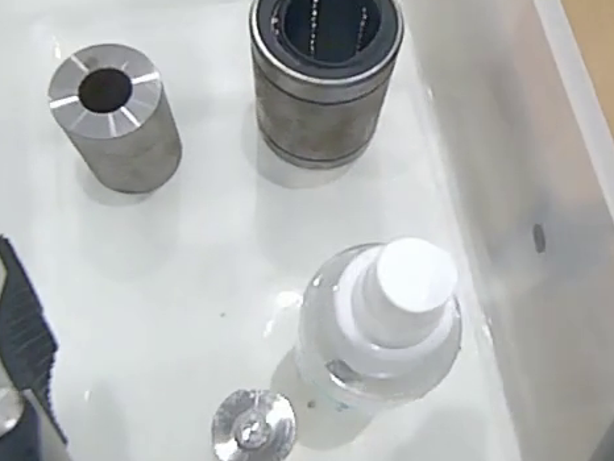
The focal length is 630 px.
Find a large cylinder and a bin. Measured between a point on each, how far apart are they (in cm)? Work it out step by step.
Large cylinder: at (326, 69), depth ~ 20.5 cm
Bin: at (565, 79), depth ~ 18.1 cm
Offset across the image ~ 7.1 cm
Depth offset = 20.5 - 18.1 = 2.4 cm
Straight-line distance = sqrt(offset across the image**2 + depth offset**2) = sqrt(7.1**2 + 2.4**2) = 7.5 cm
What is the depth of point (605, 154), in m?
0.172
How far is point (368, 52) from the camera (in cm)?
20.7
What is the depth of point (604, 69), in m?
0.297
